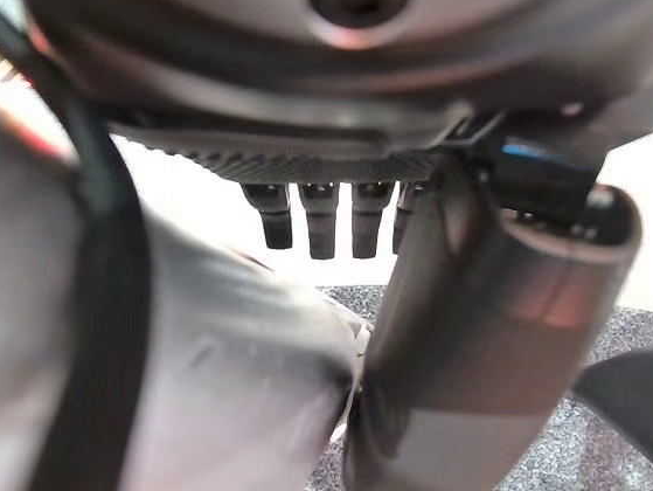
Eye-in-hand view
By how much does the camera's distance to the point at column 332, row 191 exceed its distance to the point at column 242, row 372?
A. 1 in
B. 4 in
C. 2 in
C
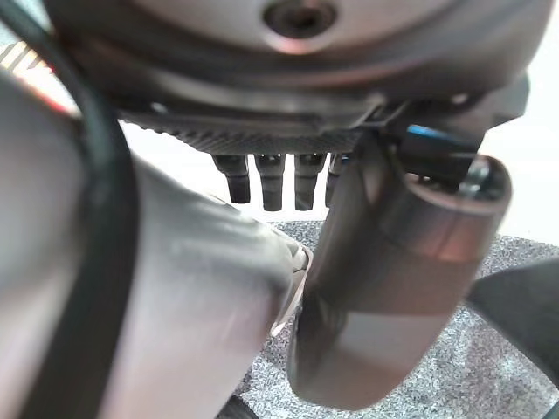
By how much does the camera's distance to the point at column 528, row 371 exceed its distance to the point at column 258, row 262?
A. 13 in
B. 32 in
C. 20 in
A
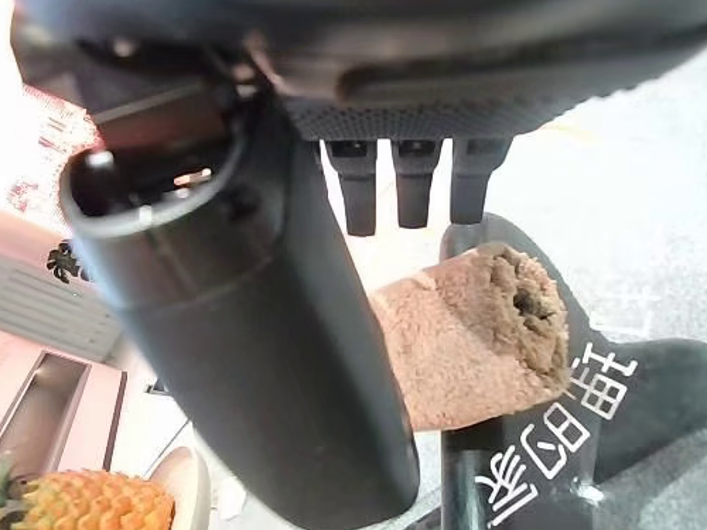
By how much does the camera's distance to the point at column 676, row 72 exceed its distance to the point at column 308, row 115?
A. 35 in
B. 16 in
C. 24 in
C
